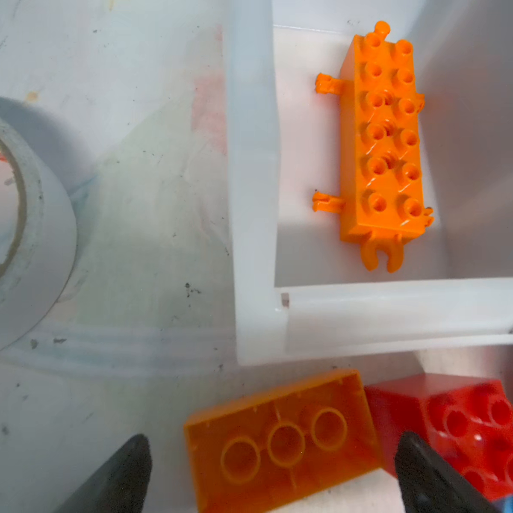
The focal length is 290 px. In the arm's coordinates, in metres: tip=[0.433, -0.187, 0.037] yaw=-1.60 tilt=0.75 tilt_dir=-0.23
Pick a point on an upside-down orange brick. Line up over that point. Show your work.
Upside-down orange brick: at (284, 443)
Going straight down, the gripper lands at: (269, 433)
Error right in the picture ≈ 0.006 m
Error up in the picture ≈ -0.004 m
Picture right, in the arm's axes = (cos(yaw), sin(yaw)) = (cos(-1.60), sin(-1.60)) = (-0.029, -1.000)
Picture up, in the arm's axes = (-sin(yaw), cos(yaw)) = (1.000, -0.029)
Move = error right × picture right + error up × picture up = 0.006 × (-0.029, -1.000) + (-0.004) × (1.000, -0.029) = (-0.004, -0.006) m
New position = tip + move = (0.433, -0.187) + (-0.004, -0.006) = (0.429, -0.193) m
Distance to move = √((-0.004)² + (-0.006)²) = 0.007 m
Lined up before the move (within 0.02 m)? 0.007 < 0.02, so yes
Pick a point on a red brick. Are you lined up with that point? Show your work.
Red brick: at (458, 426)
Going straight down, the gripper lands at: (269, 433)
Error right in the picture ≈ 0.058 m
Error up in the picture ≈ 0.004 m
Picture right, in the arm's axes = (cos(yaw), sin(yaw)) = (cos(-1.60), sin(-1.60)) = (-0.029, -1.000)
Picture up, in the arm's axes = (-sin(yaw), cos(yaw)) = (1.000, -0.029)
Move = error right × picture right + error up × picture up = 0.058 × (-0.029, -1.000) + 0.004 × (1.000, -0.029) = (0.002, -0.058) m
New position = tip + move = (0.433, -0.187) + (0.002, -0.058) = (0.435, -0.245) m
Distance to move = √(0.002² + (-0.058)²) = 0.058 m
Lined up (within 0.02 m)? 0.058 ≥ 0.02, so no
